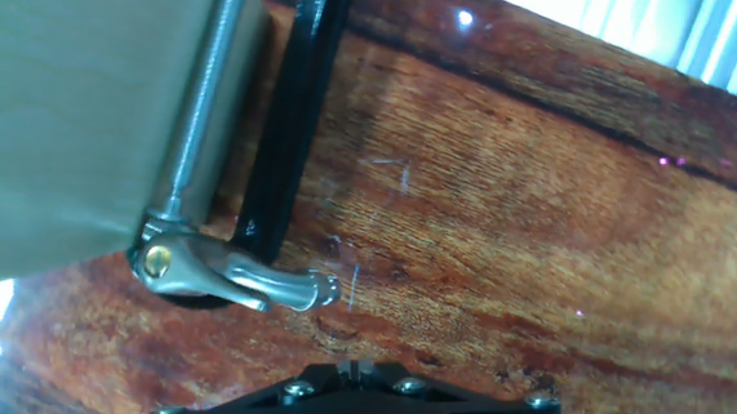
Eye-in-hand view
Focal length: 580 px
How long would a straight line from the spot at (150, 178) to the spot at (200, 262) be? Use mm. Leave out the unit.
75
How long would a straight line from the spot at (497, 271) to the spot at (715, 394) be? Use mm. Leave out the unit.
188
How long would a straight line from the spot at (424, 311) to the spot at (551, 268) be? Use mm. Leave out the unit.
101
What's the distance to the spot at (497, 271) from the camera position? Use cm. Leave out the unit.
44.3
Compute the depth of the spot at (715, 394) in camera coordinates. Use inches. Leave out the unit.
17.4
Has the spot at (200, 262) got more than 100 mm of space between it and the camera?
yes
